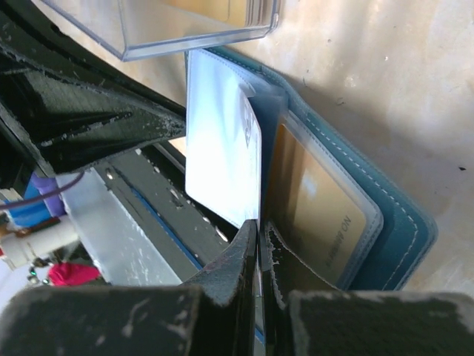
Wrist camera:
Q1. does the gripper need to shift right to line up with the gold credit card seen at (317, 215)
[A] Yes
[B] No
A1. A

